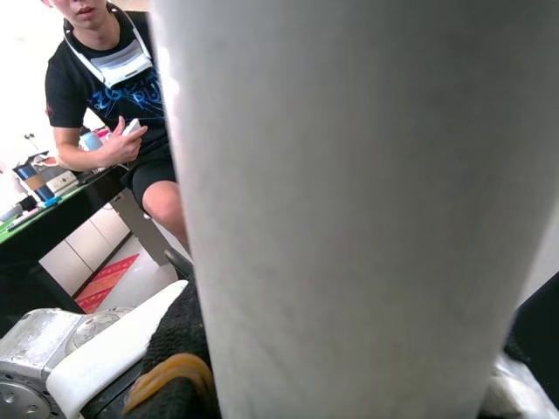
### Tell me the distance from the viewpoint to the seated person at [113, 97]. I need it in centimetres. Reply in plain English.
The z-distance from the camera to the seated person at [113, 97] is 100.8 centimetres.

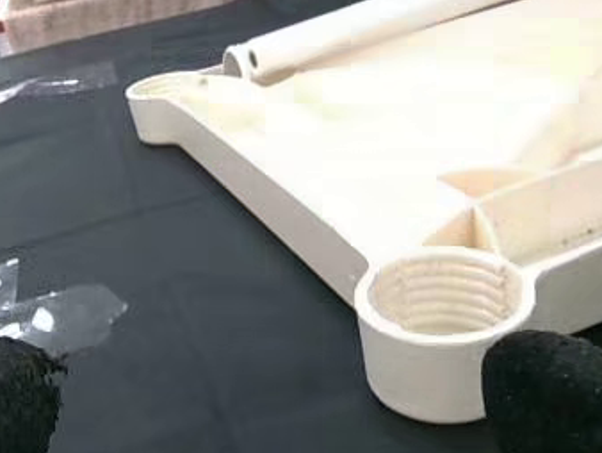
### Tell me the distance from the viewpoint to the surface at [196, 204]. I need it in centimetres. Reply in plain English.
The z-distance from the camera to the surface at [196, 204] is 41.8 centimetres.

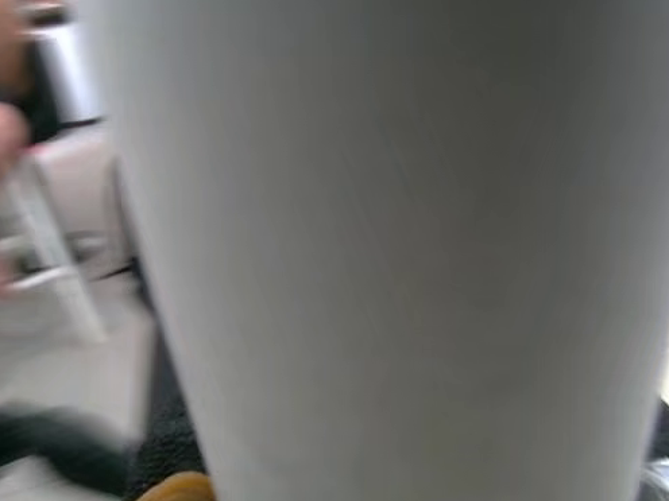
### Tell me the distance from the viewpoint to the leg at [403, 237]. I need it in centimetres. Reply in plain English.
The z-distance from the camera to the leg at [403, 237] is 4.1 centimetres.

